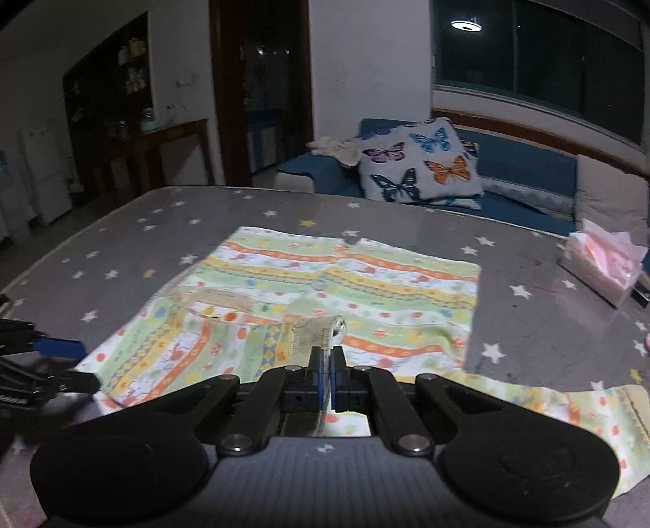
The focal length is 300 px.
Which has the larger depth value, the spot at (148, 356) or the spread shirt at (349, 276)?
the spread shirt at (349, 276)
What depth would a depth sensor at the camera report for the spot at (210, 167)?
2.37 meters
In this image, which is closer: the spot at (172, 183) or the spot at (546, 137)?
the spot at (546, 137)
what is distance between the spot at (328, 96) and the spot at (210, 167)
1.22 meters
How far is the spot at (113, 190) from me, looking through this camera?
3.27 meters
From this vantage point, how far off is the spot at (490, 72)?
1.69 meters
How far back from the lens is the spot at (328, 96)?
1.73 meters
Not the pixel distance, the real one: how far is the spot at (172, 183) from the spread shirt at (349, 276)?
2.94 meters
